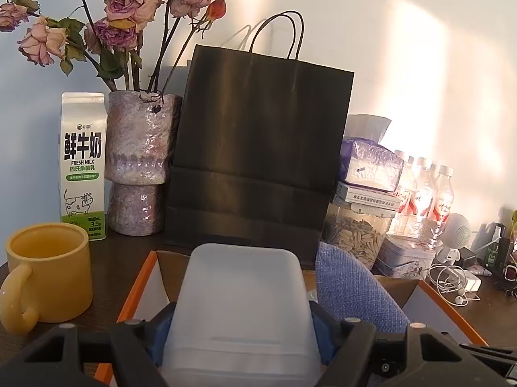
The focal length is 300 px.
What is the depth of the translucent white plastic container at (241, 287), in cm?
12.2
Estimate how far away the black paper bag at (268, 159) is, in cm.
46.5
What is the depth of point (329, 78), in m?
0.401
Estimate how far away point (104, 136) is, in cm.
39.7
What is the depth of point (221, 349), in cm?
10.3
